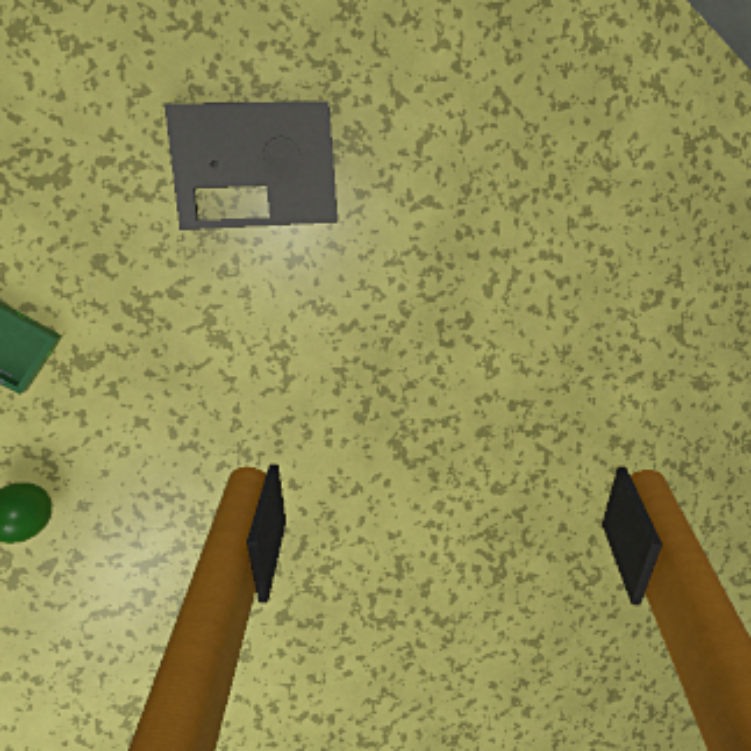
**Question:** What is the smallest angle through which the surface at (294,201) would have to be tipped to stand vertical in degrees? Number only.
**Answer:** 90

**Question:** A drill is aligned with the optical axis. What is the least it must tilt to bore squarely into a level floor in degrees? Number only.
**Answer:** 15

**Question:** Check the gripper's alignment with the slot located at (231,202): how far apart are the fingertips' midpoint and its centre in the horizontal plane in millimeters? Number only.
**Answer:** 112

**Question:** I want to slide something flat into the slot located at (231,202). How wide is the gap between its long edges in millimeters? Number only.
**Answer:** 21

